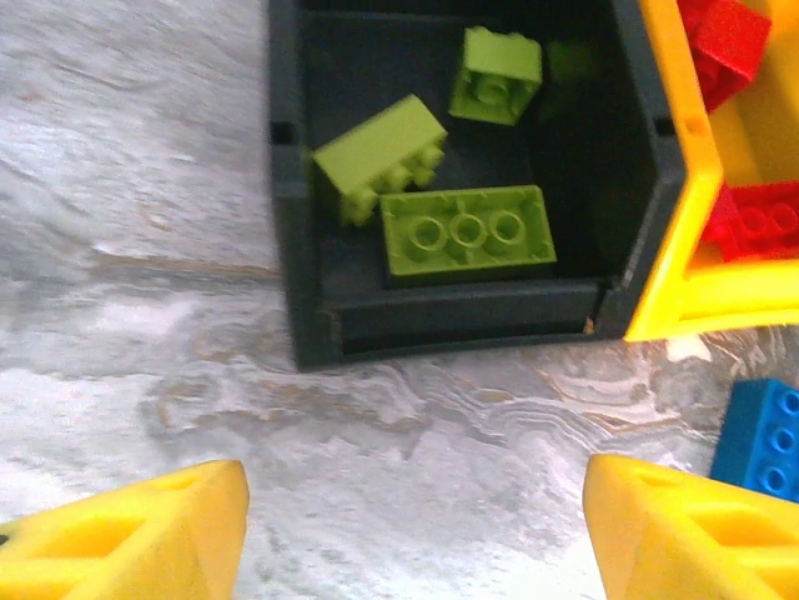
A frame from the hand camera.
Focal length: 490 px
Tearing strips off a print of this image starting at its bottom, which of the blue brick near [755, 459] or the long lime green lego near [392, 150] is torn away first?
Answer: the blue brick
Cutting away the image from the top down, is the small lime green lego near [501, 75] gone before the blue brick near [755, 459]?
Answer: yes
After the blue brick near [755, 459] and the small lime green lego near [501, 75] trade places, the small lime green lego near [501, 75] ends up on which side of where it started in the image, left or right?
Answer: right
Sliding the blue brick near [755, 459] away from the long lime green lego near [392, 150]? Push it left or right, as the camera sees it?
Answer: right
